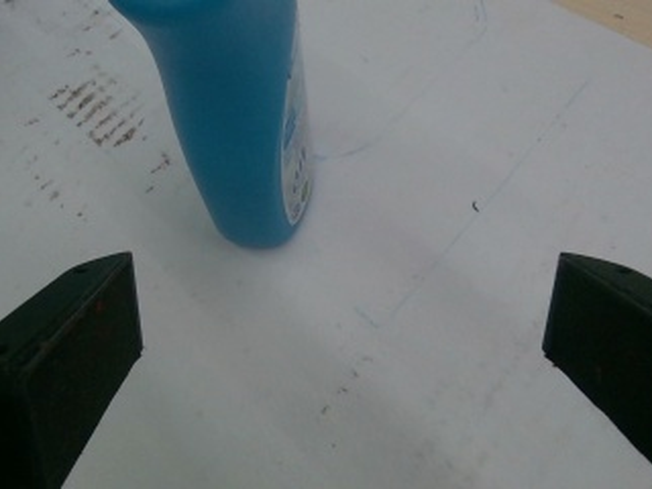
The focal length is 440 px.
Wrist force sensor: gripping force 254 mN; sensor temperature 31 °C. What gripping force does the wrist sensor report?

254 mN

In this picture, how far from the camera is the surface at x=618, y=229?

Its depth is about 238 mm.

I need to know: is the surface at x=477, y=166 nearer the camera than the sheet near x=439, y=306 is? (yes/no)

No

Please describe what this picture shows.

The picture shows a blue bottle with a label standing on a marked white surface, with two dark gripper jaws at the left and right edges.

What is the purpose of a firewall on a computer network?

A firewall monitors network traffic and blocks connections that its rules do not permit.

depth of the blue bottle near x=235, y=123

I'd say 150 mm.

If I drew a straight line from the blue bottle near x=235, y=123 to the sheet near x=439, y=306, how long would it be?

I get 133 mm.

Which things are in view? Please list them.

Blue bottle, white surface, two dark gripper jaws

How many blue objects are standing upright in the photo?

There is one blue object standing upright.

